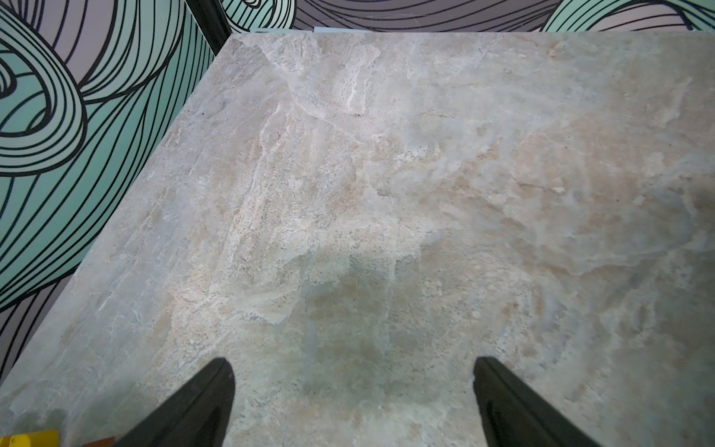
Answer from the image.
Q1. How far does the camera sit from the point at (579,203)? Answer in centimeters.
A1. Approximately 19.6 centimeters

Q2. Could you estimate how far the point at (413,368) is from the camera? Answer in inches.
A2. Approximately 6.2 inches

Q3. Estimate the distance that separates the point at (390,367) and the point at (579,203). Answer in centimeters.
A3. Approximately 18.7 centimeters

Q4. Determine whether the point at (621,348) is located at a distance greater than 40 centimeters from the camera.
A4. No

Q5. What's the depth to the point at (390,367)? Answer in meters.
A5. Approximately 0.158 meters

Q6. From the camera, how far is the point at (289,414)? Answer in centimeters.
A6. Approximately 15.2 centimeters

